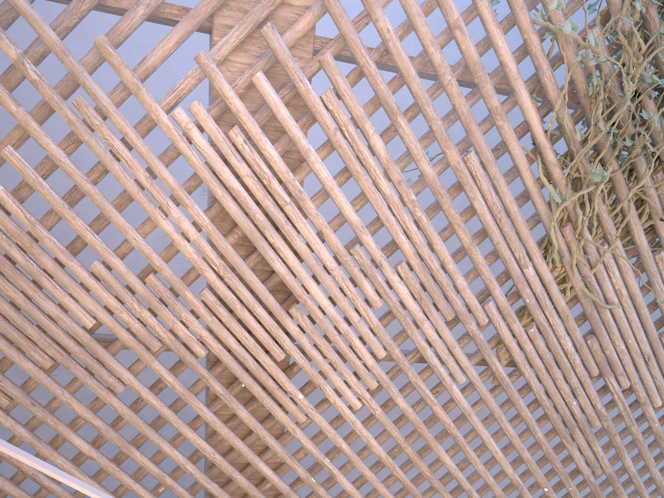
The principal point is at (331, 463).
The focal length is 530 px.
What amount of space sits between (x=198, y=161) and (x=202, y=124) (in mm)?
79

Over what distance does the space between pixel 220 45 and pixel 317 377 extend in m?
0.83

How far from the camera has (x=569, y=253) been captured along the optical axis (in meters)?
1.65

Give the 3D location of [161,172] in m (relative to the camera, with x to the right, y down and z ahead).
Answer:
(-0.41, -0.70, 1.28)

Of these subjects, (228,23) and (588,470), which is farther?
(588,470)

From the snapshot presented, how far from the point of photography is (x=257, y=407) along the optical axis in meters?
1.67

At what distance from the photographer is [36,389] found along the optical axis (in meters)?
2.96

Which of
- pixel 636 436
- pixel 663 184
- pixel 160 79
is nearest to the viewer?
pixel 663 184

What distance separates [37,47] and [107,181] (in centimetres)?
156

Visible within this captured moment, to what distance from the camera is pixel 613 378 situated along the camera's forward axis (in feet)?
6.21

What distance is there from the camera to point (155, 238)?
2.73 m

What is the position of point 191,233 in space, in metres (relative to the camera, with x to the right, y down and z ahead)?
(-0.36, -0.58, 1.36)

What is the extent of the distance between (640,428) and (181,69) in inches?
135

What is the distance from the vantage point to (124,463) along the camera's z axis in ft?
10.6

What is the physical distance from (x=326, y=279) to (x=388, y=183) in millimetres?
296

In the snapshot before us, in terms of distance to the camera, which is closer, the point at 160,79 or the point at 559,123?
the point at 559,123

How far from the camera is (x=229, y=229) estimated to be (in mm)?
1457

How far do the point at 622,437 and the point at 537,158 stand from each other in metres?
1.12

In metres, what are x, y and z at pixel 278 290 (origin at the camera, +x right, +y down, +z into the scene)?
(-0.16, -0.50, 1.56)

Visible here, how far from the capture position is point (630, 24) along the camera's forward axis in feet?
4.33

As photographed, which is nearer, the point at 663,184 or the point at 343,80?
the point at 343,80

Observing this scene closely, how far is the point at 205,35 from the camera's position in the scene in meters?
2.42

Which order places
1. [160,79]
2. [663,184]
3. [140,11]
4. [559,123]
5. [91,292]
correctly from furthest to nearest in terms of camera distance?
[91,292]
[160,79]
[663,184]
[559,123]
[140,11]
